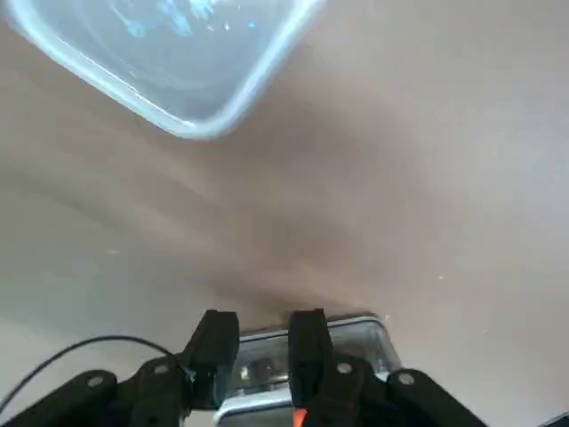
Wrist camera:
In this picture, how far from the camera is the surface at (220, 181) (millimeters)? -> Depth: 200 mm.
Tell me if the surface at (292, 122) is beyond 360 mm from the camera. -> No
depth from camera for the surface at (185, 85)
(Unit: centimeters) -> Somewhere near 17.1 cm.
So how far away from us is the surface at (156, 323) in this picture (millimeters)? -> That's 257 mm.
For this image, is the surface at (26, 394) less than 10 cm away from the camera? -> No
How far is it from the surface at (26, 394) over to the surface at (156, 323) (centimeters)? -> I'd say 14.7 cm.
